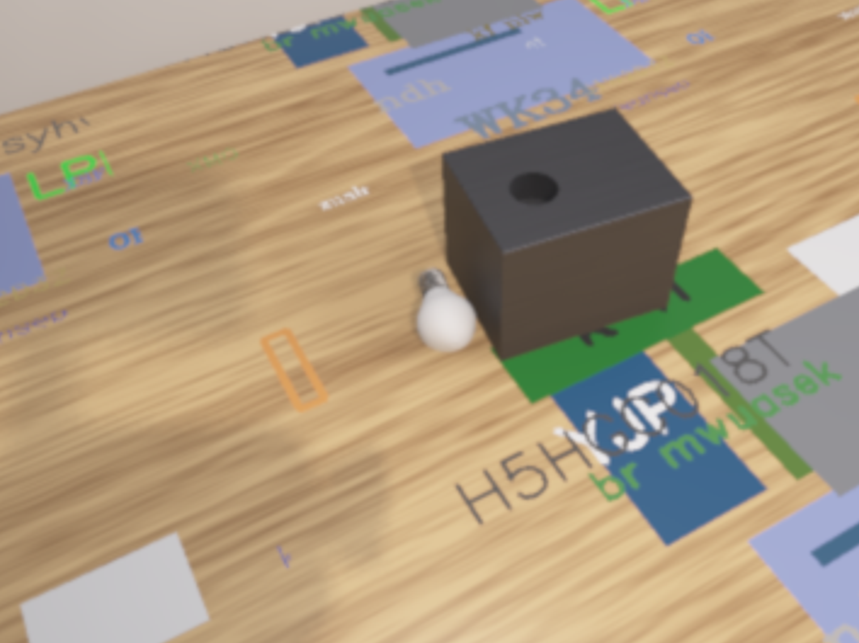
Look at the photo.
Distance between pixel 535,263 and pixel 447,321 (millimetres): 53 millimetres
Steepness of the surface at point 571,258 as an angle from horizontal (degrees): 90 degrees
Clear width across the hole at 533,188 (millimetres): 22 millimetres
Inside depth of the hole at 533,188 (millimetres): 16 millimetres
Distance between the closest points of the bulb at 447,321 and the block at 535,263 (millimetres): 5 millimetres
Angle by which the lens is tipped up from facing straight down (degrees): 41 degrees
